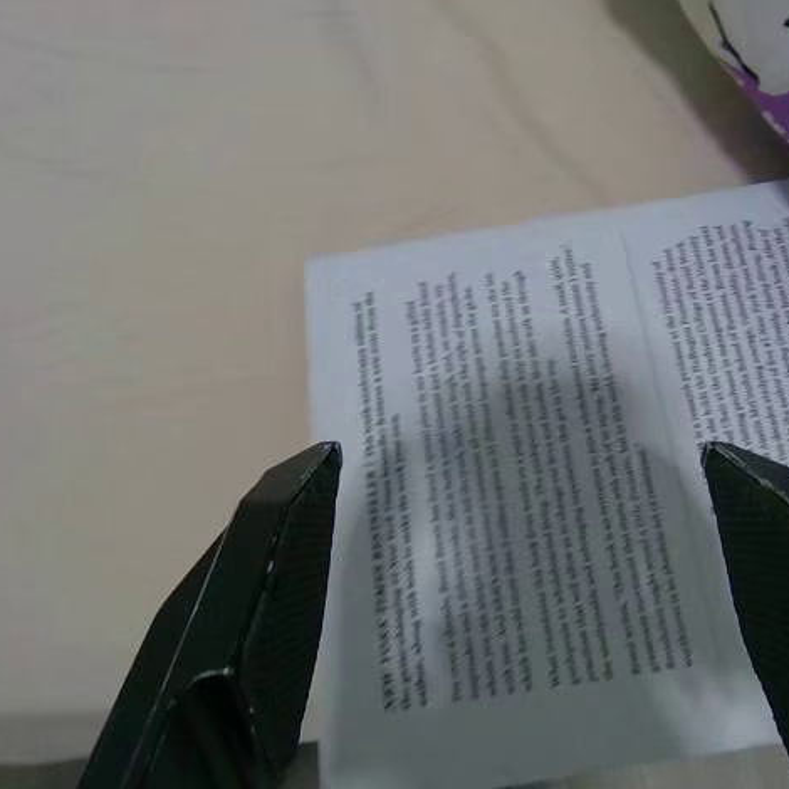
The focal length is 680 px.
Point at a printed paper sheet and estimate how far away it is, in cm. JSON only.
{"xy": [600, 521], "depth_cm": 16.2}
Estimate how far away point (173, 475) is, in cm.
18.8
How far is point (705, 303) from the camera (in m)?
0.176
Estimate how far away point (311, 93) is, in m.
0.221
